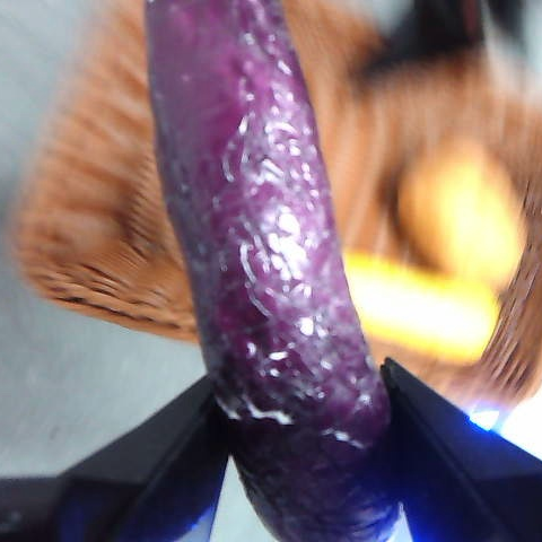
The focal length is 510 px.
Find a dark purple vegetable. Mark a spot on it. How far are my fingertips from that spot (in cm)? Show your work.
Where the fingertips would meet: at (308, 375), depth ≈ 13.3 cm
Dark purple vegetable: at (261, 226), depth ≈ 8.3 cm
Ahead = object depth - fingertip depth = 8.3 - 13.3 = -5.0 cm
Right of the fingertips ≈ -0.8 cm
Down from the fingertips ≈ -3.4 cm
Straight-line distance = √(ahead² + right² + down²) = √((-5.0)² + (-0.8)² + (-3.4)²) = 6.1 cm
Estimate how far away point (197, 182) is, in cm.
8.6
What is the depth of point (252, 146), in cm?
8.4
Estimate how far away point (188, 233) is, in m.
0.088
